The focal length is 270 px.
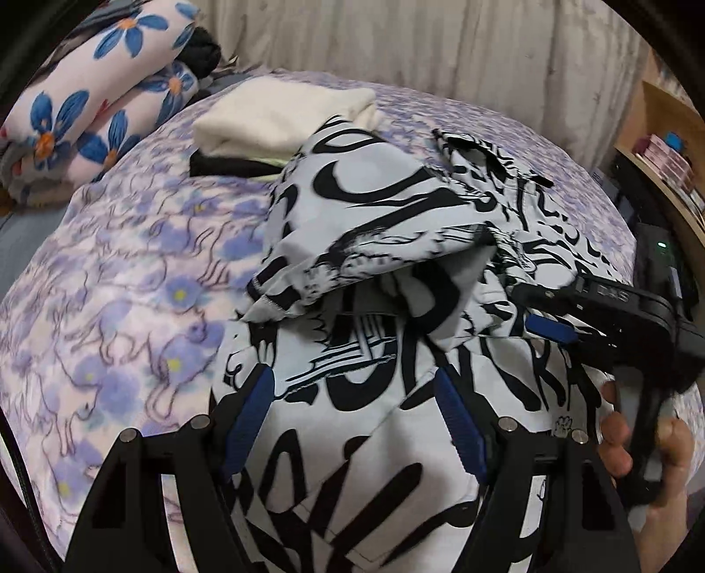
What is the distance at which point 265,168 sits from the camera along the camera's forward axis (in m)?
0.339

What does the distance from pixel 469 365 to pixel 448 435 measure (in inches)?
2.55

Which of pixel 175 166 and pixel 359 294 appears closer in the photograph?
pixel 359 294

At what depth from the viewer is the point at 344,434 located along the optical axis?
0.525 ft

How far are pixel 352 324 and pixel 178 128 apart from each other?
24.60 inches

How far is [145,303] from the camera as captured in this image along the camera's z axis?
0.652 ft

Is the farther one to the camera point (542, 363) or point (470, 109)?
point (470, 109)

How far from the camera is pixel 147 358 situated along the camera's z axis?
0.556 ft

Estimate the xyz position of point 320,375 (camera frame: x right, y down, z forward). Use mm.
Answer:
(-21, 54, 185)

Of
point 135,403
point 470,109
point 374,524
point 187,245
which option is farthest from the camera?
point 470,109

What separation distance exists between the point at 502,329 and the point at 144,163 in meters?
0.618

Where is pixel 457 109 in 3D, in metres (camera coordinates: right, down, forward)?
(0.391, -0.690, 0.756)

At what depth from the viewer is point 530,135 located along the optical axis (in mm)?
768

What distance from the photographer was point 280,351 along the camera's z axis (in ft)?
0.632

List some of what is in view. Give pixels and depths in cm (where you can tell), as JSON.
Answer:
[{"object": "curtain", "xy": [419, 39]}, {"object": "folded cream cloth", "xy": [287, 117], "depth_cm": 32.9}, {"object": "purple flowered cover", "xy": [115, 300]}]

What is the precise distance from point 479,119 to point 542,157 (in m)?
0.271

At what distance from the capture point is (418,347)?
20.7 cm

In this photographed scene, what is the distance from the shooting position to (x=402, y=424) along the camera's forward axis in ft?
0.541
